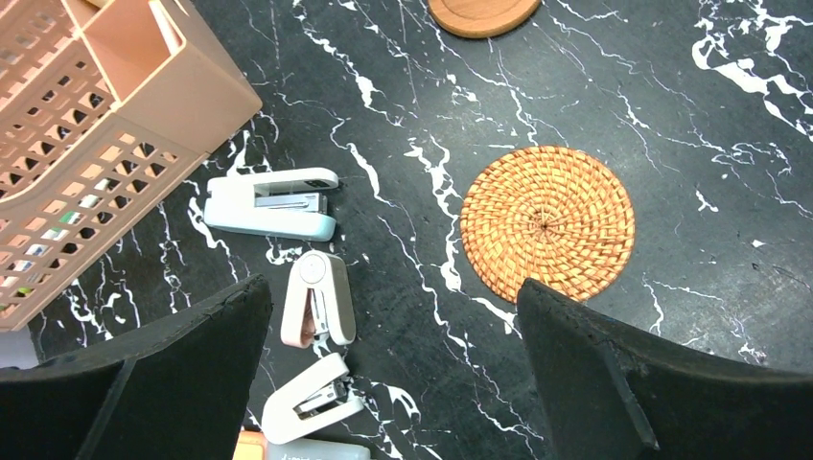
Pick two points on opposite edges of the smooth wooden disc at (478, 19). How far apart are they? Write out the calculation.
Real size ≈ 6.5 cm
Opposite edges: (435, 19), (524, 19)
Size in pixels = 524 - 435 = 89 px
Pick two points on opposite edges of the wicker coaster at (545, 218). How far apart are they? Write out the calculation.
Real size ≈ 10.6 cm
Opposite edges: (460, 224), (634, 222)
Size in pixels = √((634 - 460)² + (224 - 222)²) = 174 px
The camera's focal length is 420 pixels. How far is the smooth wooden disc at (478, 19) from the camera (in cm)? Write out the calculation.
Distance from the camera = focal length · real size / size in pixels = 420 · 6.5 / 89 = 30.7 cm
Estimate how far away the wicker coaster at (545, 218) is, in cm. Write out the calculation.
Distance from the camera = focal length · real size / size in pixels = 420 · 10.6 / 174 = 25.6 cm
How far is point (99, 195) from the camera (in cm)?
32.2
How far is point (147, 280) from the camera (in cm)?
35.3
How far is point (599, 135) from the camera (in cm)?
27.0
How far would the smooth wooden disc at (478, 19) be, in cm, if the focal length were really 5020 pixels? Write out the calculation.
Distance from the camera = focal length · real size / size in pixels = 5020 · 6.5 / 89 = 366.6 cm
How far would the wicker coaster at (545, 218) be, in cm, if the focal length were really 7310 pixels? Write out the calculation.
Distance from the camera = focal length · real size / size in pixels = 7310 · 10.6 / 174 = 445.3 cm
